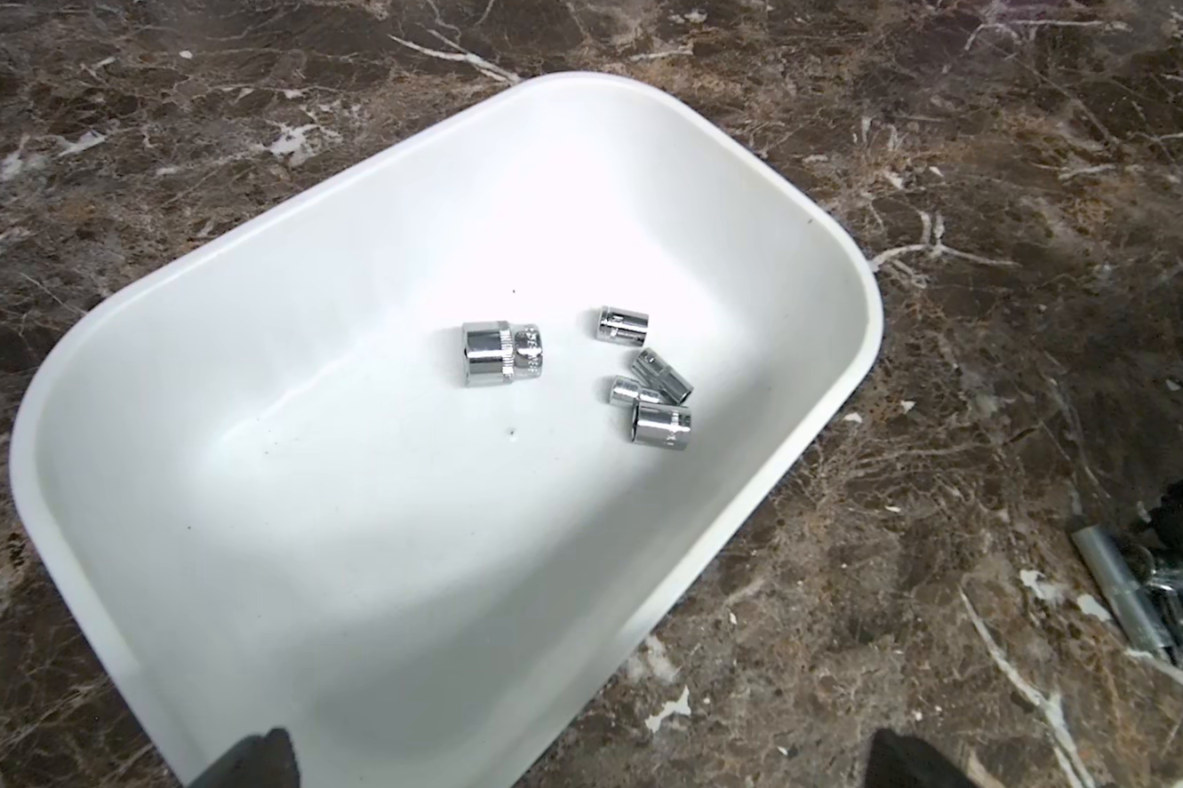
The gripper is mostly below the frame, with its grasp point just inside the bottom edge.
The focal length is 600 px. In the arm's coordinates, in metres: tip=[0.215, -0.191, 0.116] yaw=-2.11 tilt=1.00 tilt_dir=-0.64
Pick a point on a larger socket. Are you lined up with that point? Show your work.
Larger socket: at (503, 353)
Spot straight below the gripper: (542, 775)
Gap right in the image ≈ -0.020 m
Gap up in the image ≈ 0.133 m
Image right, in the arm's axes = (cos(yaw), sin(yaw)) = (cos(-2.11), sin(-2.11)) = (-0.513, -0.858)
Image up, in the arm's axes = (-sin(yaw), cos(yaw)) = (0.858, -0.513)
Move = gap right · image right + gap up · image up = -0.020 · (-0.513, -0.858) + 0.133 · (0.858, -0.513) = (0.124, -0.051) m
Target = tip + move = (0.215, -0.191) + (0.124, -0.051) = (0.339, -0.242) m
Distance to move = √(0.124² + (-0.051)²) = 0.134 m
Lined up (within 0.02 m)? 0.134 ≥ 0.02, so no
